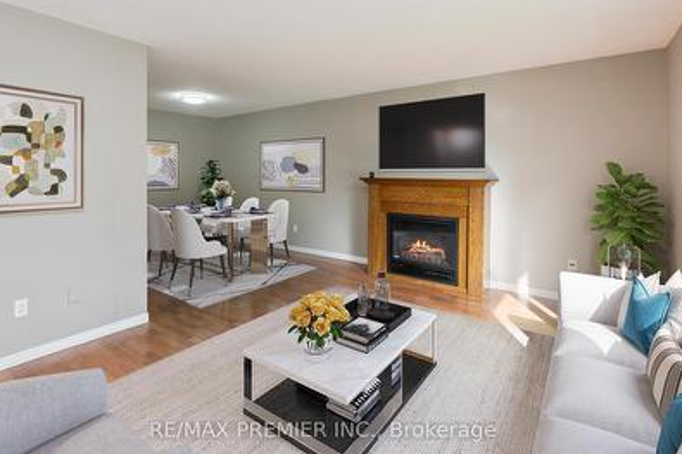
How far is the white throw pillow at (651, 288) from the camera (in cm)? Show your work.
Endpoints: (659, 272), (617, 329)
True size ≈ 42.4 cm
Size in pixels = sqrt((659 - 617)^2 + (329 - 272)^2) = 71 px
Focal length ≈ 360 px
Distance from the camera = focal length * true size / size in pixels = 360 * 42.4 / 71 = 215.0 cm
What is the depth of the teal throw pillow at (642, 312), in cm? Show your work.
Endpoints: (668, 292), (639, 351)
True size ≈ 34.9 cm
Size in pixels = sqrt((668 - 639)^2 + (351 - 292)^2) = 66 px
Distance from the camera = focal length * true size / size in pixels = 360 * 34.9 / 66 = 190.4 cm
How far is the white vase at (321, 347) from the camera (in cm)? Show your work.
Endpoints: (304, 347), (332, 347)
True size ≈ 14.5 cm
Size in pixels = 332 - 304 = 28 px
Distance from the camera = focal length * true size / size in pixels = 360 * 14.5 / 28 = 186.4 cm
